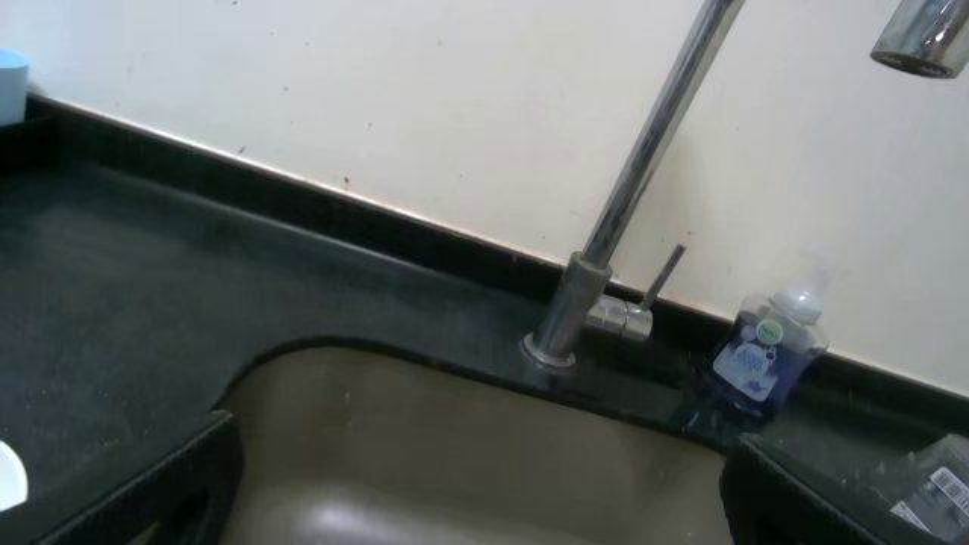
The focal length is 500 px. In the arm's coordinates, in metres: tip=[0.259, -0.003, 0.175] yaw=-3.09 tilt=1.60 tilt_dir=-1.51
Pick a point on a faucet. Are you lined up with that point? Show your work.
Faucet: pixel (924, 43)
Where the gripper would land if lowered vertically: below the picture
Gap right in the picture: about 0.161 m
Gap up in the picture: about 0.172 m
Picture right, in the arm's axes = (cos(yaw), sin(yaw)) = (cos(-3.09), sin(-3.09)) = (-0.999, -0.052)
Picture up, in the arm's axes = (-sin(yaw), cos(yaw)) = (0.052, -0.999)
Move = gap right * picture right + gap up * picture up = 0.161 * (-0.999, -0.052) + 0.172 * (0.052, -0.999) = (-0.152, -0.180) m
New position = tip + move = (0.259, -0.003) + (-0.152, -0.180) = (0.107, -0.183) m
Length of the move = sqrt((-0.152)^2 + (-0.180)^2) = 0.236 m
Lined up (within 0.02 m)? 0.236 >= 0.02, so no
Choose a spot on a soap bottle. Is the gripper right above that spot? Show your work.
Soap bottle: pixel (775, 341)
Where the gripper would land if lowered vertically: below the picture
Gap right in the picture: about 0.292 m
Gap up in the picture: about 0.299 m
Picture right, in the arm's axes = (cos(yaw), sin(yaw)) = (cos(-3.09), sin(-3.09)) = (-0.999, -0.052)
Picture up, in the arm's axes = (-sin(yaw), cos(yaw)) = (0.052, -0.999)
Move = gap right * picture right + gap up * picture up = 0.292 * (-0.999, -0.052) + 0.299 * (0.052, -0.999) = (-0.276, -0.314) m
New position = tip + move = (0.259, -0.003) + (-0.276, -0.314) = (-0.017, -0.317) m
Length of the move = sqrt((-0.276)^2 + (-0.314)^2) = 0.418 m
Lined up (within 0.02 m)? 0.418 >= 0.02, so no
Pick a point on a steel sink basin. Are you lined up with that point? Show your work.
Steel sink basin: pixel (405, 454)
Where the gripper would land if lowered vertically: below the picture
Gap right in the picture: about 0.004 m
Gap up in the picture: about 0.224 m
Picture right, in the arm's axes = (cos(yaw), sin(yaw)) = (cos(-3.09), sin(-3.09)) = (-0.999, -0.052)
Picture up, in the arm's axes = (-sin(yaw), cos(yaw)) = (0.052, -0.999)
Move = gap right * picture right + gap up * picture up = 0.004 * (-0.999, -0.052) + 0.224 * (0.052, -0.999) = (0.008, -0.224) m
New position = tip + move = (0.259, -0.003) + (0.008, -0.224) = (0.267, -0.227) m
Length of the move = sqrt(0.008^2 + (-0.224)^2) = 0.224 m
Lined up (within 0.02 m)? 0.224 >= 0.02, so no
